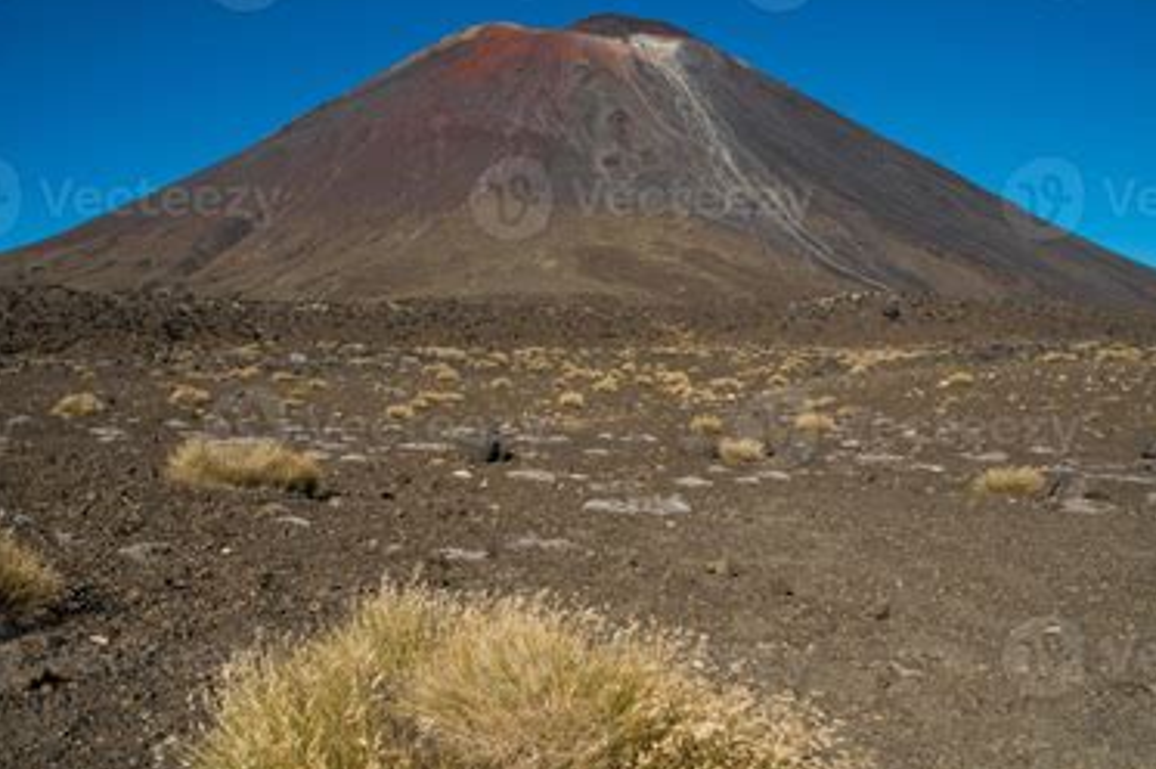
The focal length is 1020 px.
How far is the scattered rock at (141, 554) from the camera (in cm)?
645.5
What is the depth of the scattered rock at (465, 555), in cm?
716.8
